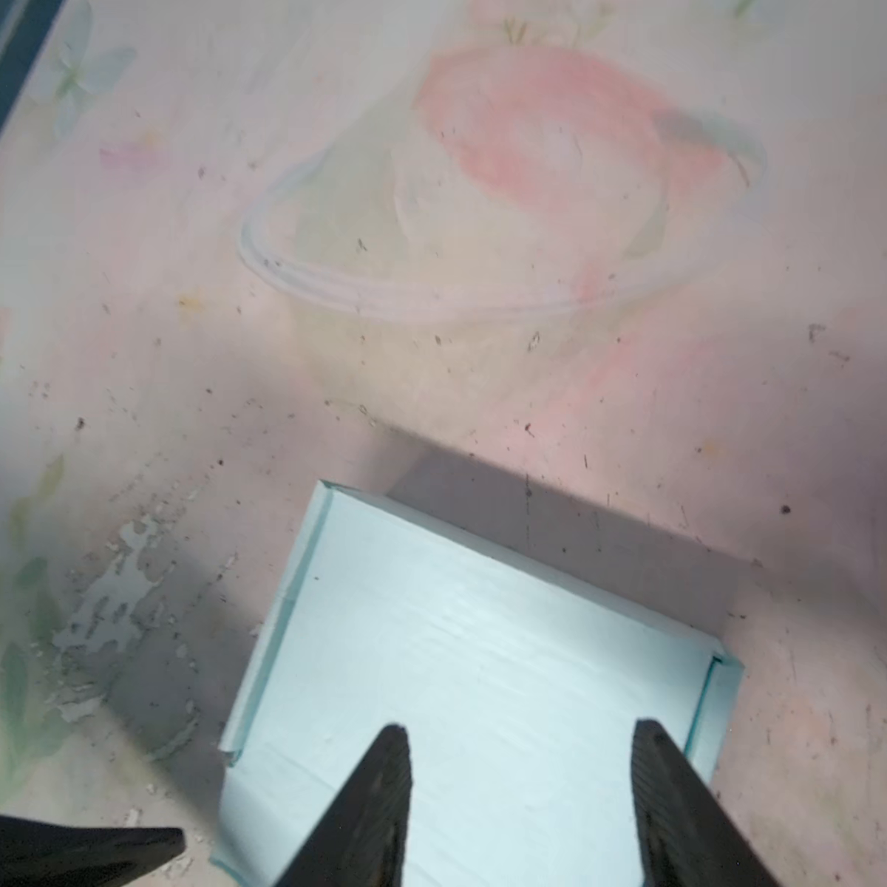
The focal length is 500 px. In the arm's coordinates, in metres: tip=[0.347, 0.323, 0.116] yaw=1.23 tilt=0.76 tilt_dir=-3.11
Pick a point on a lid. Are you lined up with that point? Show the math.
Lid: pixel (483, 676)
Where the gripper would land, going straight down: (578, 687)
Gap right in the picture ≈ -0.030 m
Gap up in the picture ≈ 0.002 m
Picture right, in the arm's axes = (cos(yaw), sin(yaw)) = (cos(1.23), sin(1.23)) = (0.334, 0.942)
Picture up, in the arm's axes = (-sin(yaw), cos(yaw)) = (-0.942, 0.334)
Move = gap right * picture right + gap up * picture up = -0.030 * (0.334, 0.942) + 0.002 * (-0.942, 0.334) = (-0.012, -0.028) m
Goal = tip + move = (0.347, 0.323) + (-0.012, -0.028) = (0.335, 0.295) m
Distance to move = sqrt((-0.012)^2 + (-0.028)^2) = 0.030 m
Lined up (within 0.02 m)? 0.030 >= 0.02, so no
